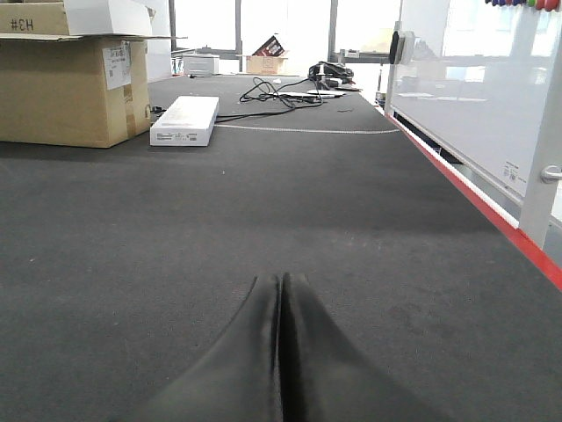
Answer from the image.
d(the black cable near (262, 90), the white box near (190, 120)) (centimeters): 114.9
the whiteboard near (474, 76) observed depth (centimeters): 89.2
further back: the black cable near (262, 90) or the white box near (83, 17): black cable
